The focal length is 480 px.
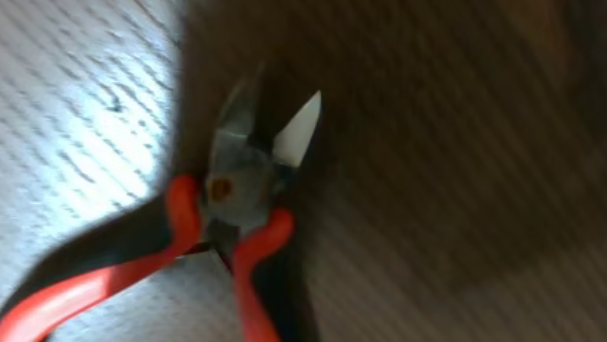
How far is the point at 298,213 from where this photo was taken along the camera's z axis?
0.321ft

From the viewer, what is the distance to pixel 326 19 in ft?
0.269

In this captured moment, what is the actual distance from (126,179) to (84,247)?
0.071 feet

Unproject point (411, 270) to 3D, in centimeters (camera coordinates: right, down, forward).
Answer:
(2.3, 2.2, 10.4)

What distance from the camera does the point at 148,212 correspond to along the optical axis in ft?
0.320

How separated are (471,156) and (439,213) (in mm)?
13

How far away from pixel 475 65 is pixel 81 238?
0.086 m

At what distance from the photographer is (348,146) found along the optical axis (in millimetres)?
92

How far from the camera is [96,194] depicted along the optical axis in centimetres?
9.6

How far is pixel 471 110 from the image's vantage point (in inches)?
3.49

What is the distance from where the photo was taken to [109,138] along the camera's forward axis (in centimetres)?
9.1

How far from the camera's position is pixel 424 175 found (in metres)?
0.094

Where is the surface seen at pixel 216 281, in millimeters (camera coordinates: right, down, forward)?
(-20, 25, 105)

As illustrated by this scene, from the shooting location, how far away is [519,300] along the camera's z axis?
10.7 cm

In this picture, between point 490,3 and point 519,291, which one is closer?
point 490,3

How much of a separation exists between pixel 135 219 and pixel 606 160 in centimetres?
9.2

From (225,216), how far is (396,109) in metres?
0.037

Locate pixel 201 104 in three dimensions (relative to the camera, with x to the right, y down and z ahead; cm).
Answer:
(-1.9, -1.2, 8.8)

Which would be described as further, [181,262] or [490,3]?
[181,262]

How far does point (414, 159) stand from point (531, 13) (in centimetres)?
3.0
